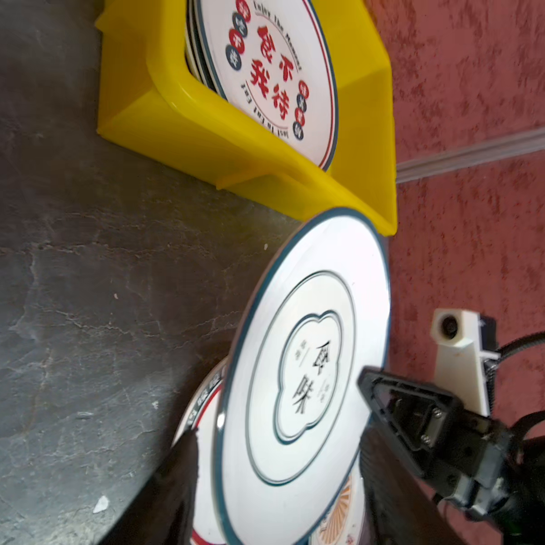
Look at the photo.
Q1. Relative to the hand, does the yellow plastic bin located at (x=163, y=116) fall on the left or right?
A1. Left.

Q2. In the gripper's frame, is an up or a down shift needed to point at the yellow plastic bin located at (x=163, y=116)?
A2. Up.

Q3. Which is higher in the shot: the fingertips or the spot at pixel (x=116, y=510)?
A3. The fingertips.

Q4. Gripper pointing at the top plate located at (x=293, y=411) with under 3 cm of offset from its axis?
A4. No.

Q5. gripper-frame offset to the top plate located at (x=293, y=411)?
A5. 0.7 cm right; 5.2 cm down; 5.5 cm forward.

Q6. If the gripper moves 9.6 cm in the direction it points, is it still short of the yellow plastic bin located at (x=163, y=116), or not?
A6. Yes.

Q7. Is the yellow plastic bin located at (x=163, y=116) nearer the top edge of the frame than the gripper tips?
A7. Yes.

